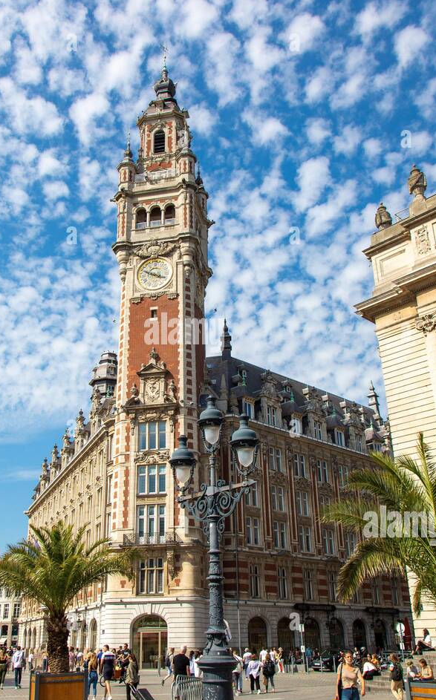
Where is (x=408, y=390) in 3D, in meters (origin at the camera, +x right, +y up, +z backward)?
(7.56, -1.64, -26.90)

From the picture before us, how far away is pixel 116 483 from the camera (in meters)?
42.7

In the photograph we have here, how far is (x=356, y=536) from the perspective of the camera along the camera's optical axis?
56.7 meters

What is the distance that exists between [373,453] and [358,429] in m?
47.9

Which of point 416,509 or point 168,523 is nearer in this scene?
point 416,509

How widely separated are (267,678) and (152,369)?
2261cm

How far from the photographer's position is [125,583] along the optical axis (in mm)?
40273

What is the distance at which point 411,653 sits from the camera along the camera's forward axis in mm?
29538

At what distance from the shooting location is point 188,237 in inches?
1903

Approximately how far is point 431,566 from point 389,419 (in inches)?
549

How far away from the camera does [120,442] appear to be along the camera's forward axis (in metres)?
43.5

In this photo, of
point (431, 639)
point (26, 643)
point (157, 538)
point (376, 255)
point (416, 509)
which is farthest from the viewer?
point (26, 643)

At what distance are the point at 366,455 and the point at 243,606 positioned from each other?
71.3ft

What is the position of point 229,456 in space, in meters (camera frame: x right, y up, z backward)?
(0.82, -7.55, -46.86)

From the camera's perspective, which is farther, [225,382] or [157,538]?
[225,382]

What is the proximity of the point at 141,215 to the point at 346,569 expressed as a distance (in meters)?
40.2

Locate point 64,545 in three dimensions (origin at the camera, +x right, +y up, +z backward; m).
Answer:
(-5.00, -6.38, -21.33)

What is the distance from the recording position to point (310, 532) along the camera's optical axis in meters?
52.1

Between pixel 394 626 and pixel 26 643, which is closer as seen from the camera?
pixel 394 626

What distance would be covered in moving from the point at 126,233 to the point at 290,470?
73.2ft

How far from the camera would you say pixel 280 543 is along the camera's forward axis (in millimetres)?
49097

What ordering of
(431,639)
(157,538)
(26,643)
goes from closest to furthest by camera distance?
(431,639) → (157,538) → (26,643)

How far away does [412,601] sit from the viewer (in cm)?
1766
